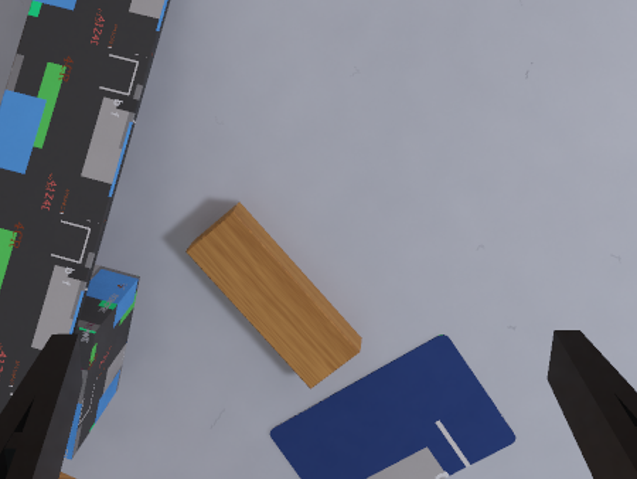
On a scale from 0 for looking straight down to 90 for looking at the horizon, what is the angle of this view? 19 degrees
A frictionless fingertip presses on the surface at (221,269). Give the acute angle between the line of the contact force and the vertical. 0 degrees
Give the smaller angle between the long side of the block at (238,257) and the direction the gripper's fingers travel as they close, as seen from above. 48 degrees
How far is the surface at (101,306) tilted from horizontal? 90 degrees
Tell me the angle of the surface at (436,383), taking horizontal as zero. 0 degrees
